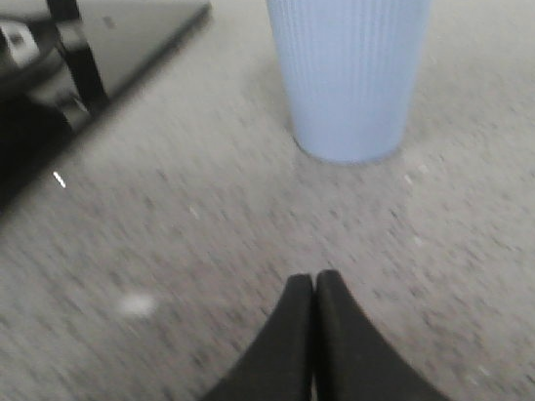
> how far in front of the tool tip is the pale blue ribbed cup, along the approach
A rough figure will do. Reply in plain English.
4 in forward.
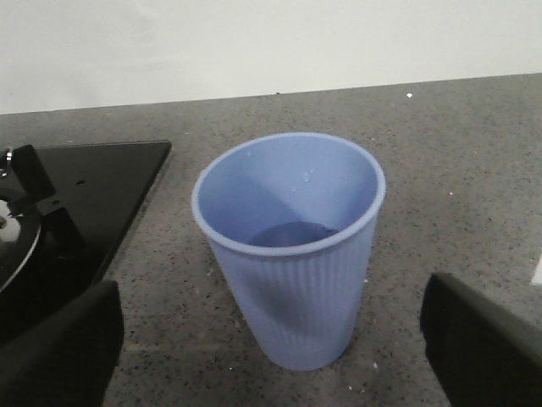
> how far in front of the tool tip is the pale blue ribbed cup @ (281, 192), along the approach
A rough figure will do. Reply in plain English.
4 in forward.
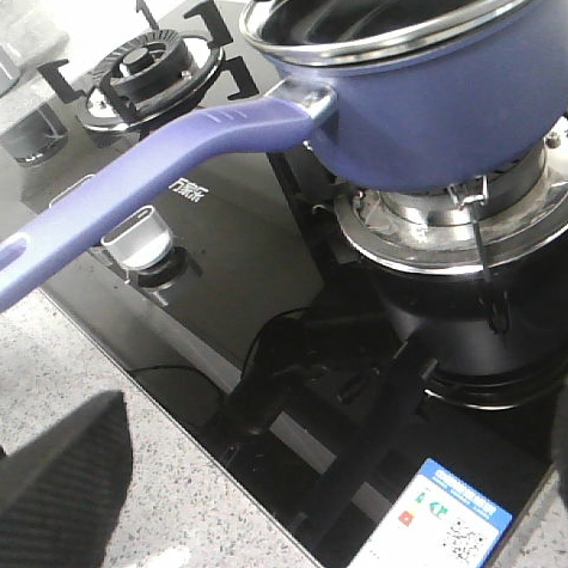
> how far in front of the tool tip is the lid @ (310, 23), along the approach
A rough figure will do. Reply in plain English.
9 in forward.
